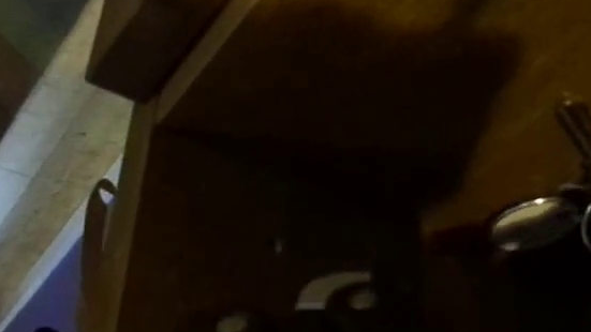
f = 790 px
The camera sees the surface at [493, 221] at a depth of 24 cm.
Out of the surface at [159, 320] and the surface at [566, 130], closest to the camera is the surface at [159, 320].
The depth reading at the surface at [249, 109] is 20 cm.
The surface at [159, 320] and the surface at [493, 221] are 11 cm apart.
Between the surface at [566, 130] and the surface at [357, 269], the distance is 7 cm.
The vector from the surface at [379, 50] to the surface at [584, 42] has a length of 5 cm.
